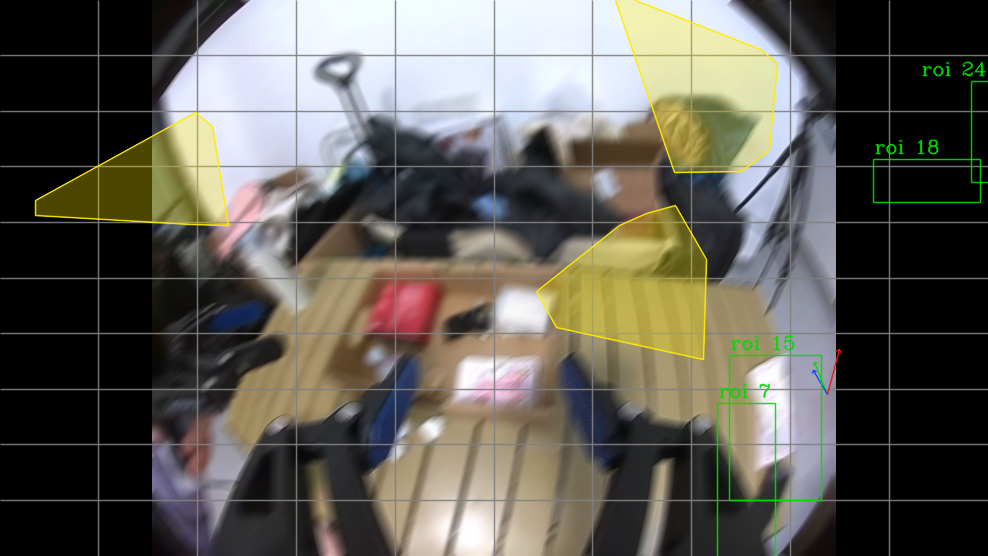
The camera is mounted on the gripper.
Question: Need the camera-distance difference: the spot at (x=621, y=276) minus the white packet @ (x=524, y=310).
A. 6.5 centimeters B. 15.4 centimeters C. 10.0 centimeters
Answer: A

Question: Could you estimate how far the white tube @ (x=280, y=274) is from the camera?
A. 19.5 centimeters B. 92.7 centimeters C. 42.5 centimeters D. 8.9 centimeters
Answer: C

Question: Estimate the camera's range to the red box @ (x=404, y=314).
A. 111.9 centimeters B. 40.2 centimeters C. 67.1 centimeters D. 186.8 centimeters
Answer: B

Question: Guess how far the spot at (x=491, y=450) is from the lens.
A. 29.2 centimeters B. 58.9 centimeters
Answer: A

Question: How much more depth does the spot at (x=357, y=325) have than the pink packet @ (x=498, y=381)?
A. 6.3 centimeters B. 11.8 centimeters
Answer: A

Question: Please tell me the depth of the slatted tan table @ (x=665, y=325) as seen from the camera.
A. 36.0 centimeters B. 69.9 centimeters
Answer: A

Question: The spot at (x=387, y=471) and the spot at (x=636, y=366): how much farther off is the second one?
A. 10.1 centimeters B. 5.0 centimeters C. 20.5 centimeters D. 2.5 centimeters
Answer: B

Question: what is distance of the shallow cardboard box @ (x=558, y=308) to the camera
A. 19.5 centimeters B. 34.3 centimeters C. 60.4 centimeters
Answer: B

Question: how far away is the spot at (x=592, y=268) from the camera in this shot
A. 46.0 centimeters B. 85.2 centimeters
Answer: A

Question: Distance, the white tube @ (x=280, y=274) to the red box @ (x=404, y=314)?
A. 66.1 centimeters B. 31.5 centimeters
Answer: B

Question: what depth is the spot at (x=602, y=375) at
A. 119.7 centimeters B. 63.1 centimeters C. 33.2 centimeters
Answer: C

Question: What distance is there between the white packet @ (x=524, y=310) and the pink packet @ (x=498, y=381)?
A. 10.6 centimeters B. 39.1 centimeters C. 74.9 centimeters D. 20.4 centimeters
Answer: A

